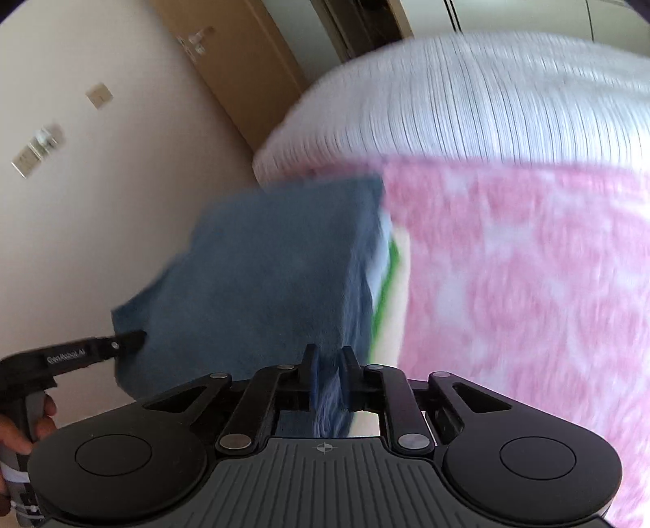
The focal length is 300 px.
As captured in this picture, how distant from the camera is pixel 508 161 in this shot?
418 millimetres

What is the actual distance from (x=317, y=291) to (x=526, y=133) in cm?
44.9

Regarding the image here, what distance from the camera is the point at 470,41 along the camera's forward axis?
0.456 m

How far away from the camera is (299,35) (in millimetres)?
1536

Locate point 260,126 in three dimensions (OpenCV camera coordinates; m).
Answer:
(-0.315, -0.731, 1.257)

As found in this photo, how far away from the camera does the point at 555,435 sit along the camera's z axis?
50 millimetres

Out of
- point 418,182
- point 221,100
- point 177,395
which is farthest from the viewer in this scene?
point 221,100

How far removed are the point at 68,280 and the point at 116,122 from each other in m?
0.583

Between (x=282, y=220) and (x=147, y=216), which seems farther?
(x=147, y=216)

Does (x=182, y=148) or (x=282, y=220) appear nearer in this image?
(x=282, y=220)

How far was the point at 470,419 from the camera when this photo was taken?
6.3 cm

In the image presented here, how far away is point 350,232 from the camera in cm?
21.3

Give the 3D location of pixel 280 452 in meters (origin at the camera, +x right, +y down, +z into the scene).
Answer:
(-0.010, 0.035, 0.055)

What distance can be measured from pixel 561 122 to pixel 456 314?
36.9cm

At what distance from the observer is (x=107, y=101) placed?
0.734 metres

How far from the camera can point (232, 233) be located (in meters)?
0.247

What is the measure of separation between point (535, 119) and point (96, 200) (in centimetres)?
120.4

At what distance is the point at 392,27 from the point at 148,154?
82.98 inches

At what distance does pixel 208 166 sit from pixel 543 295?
129.5 cm

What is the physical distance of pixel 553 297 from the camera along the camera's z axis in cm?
29.5

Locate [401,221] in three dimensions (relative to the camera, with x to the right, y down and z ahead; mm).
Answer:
(111, -93, 447)

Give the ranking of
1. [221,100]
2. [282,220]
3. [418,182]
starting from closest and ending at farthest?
[282,220], [418,182], [221,100]
